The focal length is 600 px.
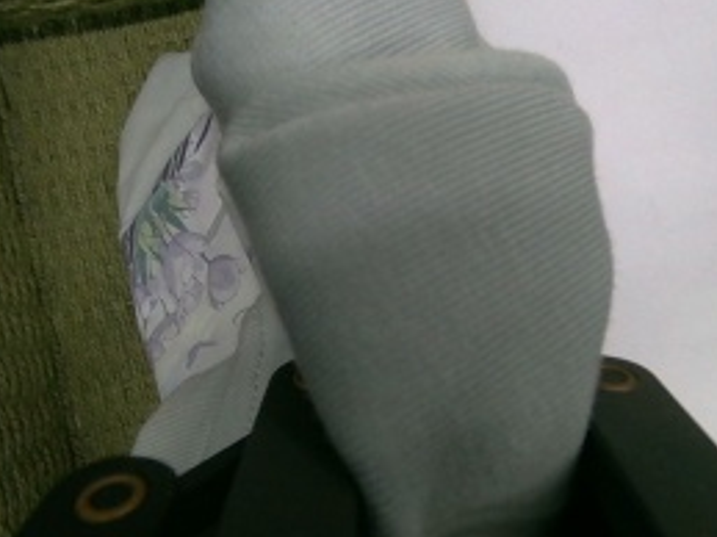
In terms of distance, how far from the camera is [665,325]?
0.40 m

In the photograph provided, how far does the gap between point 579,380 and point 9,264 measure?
13.93 inches

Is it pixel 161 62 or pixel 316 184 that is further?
pixel 161 62

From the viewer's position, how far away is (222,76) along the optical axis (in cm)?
6.8

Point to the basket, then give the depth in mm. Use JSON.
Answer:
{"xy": [42, 250], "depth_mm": 375}

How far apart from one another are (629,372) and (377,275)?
0.04 metres

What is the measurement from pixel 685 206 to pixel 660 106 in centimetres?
6.9

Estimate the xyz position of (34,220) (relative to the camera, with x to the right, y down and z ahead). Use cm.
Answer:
(-20.1, -3.0, 37.5)

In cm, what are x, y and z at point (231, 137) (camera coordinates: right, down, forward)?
(-1.4, -1.5, 6.7)

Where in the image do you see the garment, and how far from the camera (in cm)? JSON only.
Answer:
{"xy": [433, 292], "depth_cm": 6.3}

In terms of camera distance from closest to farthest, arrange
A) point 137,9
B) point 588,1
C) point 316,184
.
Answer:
point 316,184 < point 137,9 < point 588,1

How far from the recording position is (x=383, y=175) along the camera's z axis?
2.43 inches

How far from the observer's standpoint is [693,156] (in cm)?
39.9

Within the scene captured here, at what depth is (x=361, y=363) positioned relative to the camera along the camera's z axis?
2.54 inches

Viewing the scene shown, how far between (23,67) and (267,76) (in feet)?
1.25

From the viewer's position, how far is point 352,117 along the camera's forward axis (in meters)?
0.06

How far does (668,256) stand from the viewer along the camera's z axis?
0.40 m

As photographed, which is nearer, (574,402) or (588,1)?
(574,402)

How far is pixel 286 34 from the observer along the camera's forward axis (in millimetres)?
67
